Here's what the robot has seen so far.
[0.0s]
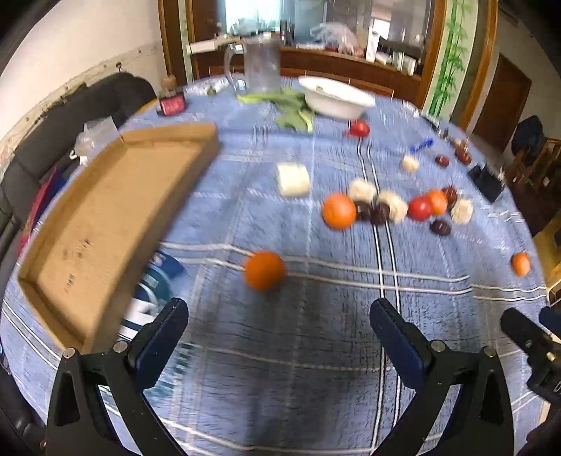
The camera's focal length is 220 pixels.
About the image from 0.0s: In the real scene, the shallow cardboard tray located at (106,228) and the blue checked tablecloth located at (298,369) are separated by 248 mm, point to point.
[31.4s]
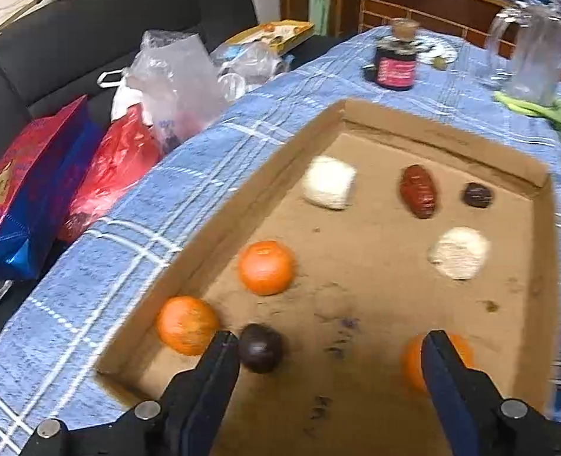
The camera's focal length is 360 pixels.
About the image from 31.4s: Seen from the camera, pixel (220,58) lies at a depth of 938 mm.
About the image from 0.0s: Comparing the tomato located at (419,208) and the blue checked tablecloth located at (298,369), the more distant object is the tomato.
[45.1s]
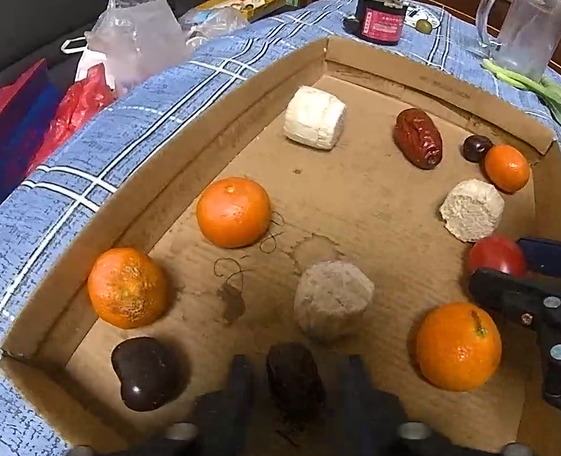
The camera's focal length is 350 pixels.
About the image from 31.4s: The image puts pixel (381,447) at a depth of 149 mm.
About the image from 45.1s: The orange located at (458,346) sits 105 mm from the camera.
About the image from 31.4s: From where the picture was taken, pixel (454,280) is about 214 mm away.
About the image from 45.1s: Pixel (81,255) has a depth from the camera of 119 mm.
